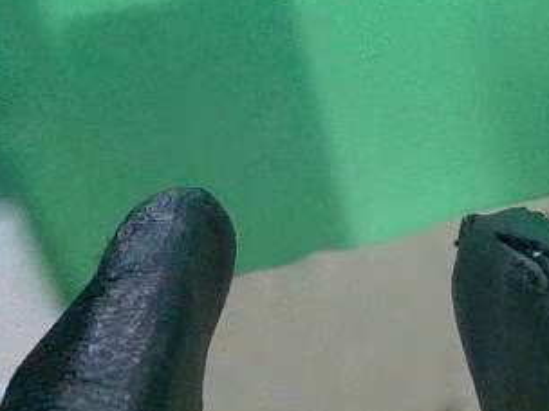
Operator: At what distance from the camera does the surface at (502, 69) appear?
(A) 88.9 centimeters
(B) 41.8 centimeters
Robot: (B) 41.8 centimeters
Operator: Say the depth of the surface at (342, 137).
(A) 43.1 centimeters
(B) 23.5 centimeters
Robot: (A) 43.1 centimeters
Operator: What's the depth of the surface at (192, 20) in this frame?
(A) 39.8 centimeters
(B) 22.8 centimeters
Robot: (A) 39.8 centimeters
